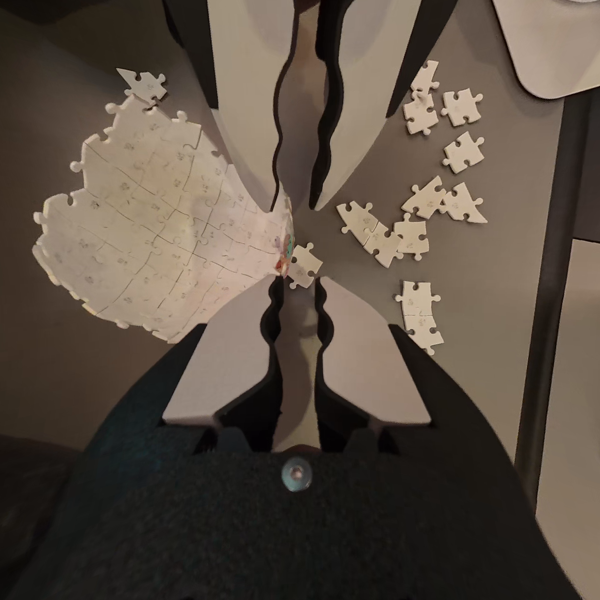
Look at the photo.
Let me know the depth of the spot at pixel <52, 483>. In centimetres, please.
I'd say 18.6 cm.
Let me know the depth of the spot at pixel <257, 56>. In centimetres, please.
I'd say 8.5 cm.
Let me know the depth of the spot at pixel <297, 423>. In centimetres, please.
I'd say 21.4 cm.
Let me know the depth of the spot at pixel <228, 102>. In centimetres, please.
I'd say 9.3 cm.
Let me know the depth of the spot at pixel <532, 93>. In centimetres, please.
I'd say 22.4 cm.
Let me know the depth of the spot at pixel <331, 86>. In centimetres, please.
I'd say 10.7 cm.
